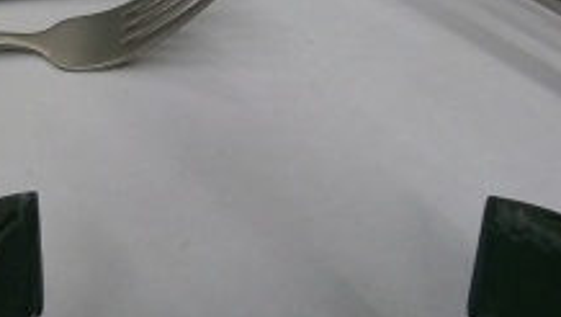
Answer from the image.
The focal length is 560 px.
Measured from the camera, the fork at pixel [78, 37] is 15.7 centimeters away.
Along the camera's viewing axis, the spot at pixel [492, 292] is 9.0 centimeters out.
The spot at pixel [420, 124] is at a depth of 15.2 centimeters.
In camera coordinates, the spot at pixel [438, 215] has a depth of 13.6 centimeters.
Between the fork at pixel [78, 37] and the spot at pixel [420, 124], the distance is 9.8 centimeters.
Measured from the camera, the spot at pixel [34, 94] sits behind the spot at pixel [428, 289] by 2.3 centimeters.
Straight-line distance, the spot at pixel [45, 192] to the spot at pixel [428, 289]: 9.1 centimeters.
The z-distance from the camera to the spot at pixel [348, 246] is 12.9 centimeters.
